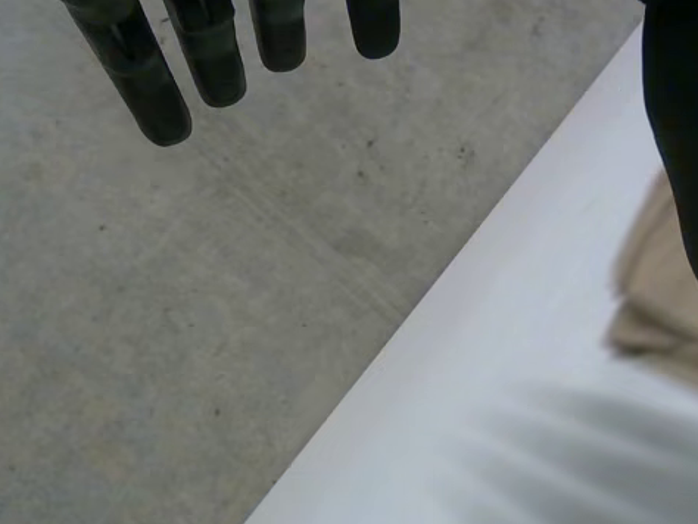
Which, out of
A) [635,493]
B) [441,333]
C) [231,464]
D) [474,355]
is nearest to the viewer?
[635,493]

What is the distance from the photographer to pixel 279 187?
0.66m

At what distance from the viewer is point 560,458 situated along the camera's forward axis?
0.27m

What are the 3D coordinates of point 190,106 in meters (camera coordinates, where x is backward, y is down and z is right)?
(-0.648, -0.171, -0.173)

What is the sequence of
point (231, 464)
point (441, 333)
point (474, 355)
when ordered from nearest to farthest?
1. point (474, 355)
2. point (441, 333)
3. point (231, 464)

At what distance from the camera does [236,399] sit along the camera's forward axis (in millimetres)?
640

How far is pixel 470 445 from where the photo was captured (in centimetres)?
34.6

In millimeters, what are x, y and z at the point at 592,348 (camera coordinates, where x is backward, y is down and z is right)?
(-309, 47, 134)

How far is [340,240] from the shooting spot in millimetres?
676

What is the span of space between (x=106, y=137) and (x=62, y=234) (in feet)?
0.37

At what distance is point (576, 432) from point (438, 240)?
0.44 m

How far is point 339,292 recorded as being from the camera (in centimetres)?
67.1

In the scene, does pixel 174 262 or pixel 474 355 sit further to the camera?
pixel 174 262

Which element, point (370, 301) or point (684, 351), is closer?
point (684, 351)

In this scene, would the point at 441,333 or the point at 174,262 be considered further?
the point at 174,262

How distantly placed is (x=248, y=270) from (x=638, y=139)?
0.41m

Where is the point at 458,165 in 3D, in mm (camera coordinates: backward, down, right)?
(-714, -120, 137)

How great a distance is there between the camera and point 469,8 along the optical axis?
0.73 m

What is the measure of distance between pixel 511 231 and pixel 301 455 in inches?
13.02

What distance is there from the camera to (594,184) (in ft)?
1.58

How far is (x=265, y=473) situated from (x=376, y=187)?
34.7 cm

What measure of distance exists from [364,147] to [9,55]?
38.2cm

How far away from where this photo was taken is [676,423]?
225 mm
